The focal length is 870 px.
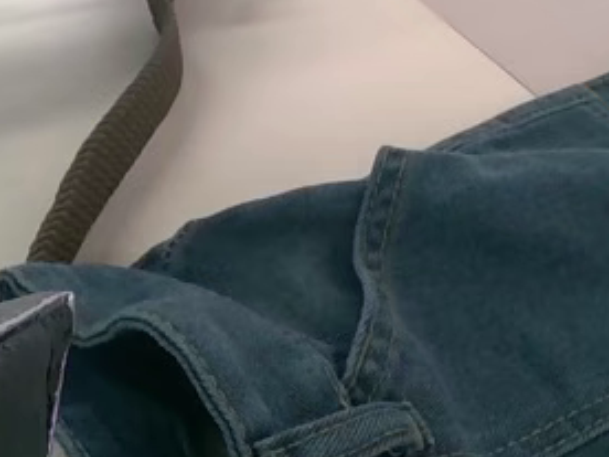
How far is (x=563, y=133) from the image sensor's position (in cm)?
34.5

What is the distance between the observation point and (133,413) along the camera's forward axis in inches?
8.38

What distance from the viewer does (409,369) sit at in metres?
0.229

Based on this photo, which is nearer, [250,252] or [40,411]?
[40,411]

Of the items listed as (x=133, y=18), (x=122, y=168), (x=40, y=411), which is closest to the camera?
(x=40, y=411)

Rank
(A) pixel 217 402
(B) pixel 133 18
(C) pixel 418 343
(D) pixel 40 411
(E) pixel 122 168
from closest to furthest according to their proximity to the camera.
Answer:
(D) pixel 40 411 → (A) pixel 217 402 → (C) pixel 418 343 → (E) pixel 122 168 → (B) pixel 133 18

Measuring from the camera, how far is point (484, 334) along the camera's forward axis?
252mm

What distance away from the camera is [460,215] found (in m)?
0.283

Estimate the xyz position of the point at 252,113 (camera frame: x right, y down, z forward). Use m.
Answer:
(-0.021, -0.047, 0.355)

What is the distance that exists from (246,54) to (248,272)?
15.1 centimetres

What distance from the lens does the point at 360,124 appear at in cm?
35.5

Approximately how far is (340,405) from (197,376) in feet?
0.126

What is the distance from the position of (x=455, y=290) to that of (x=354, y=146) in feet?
0.323

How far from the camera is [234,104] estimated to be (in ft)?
1.178

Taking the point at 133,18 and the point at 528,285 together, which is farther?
the point at 133,18

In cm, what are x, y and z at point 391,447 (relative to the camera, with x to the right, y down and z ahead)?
(2.0, 5.1, 20.3)

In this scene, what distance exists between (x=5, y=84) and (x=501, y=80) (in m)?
0.214

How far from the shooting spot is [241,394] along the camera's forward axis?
0.192 m

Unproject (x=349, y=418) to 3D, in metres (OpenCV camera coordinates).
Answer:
(0.010, 0.043, 0.200)

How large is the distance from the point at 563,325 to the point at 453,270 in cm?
3.6

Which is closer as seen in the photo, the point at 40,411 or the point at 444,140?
the point at 40,411

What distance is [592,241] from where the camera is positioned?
11.07 inches

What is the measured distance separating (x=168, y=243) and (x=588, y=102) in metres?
0.194
